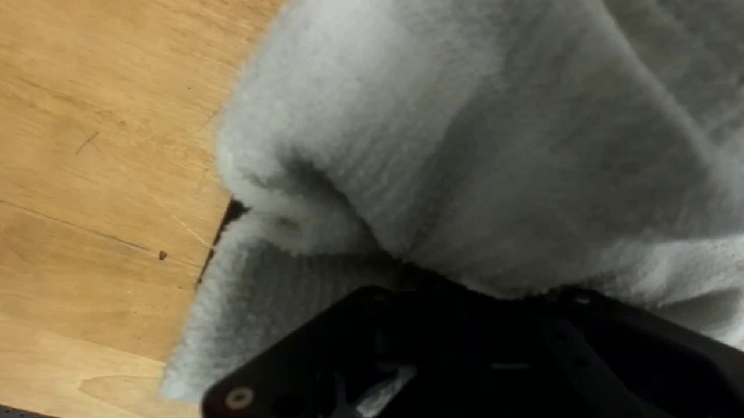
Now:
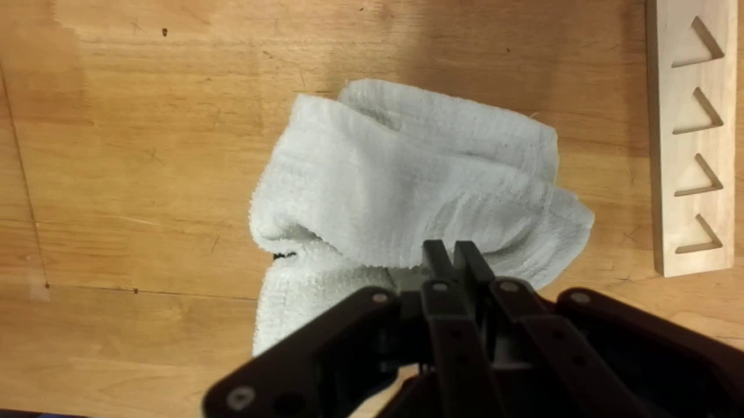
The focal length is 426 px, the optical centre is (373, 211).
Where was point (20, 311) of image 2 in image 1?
out of view
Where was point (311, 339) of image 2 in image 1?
on the gripper
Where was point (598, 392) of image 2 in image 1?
on the gripper
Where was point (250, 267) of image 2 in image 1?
[137, 196]
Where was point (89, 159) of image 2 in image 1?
out of view
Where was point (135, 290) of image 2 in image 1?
out of view
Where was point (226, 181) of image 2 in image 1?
[140, 51]
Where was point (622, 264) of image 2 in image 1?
hidden
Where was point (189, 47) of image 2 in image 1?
out of view
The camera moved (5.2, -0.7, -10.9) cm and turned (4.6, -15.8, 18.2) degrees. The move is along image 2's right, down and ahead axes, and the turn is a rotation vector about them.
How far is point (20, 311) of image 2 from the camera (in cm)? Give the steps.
In image 1: out of view, so can't triangulate
Estimated depth ≈ 41.1 cm
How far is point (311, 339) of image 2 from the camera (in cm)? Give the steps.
In image 1: it moves with the camera, so can't triangulate
Estimated depth ≈ 9.7 cm
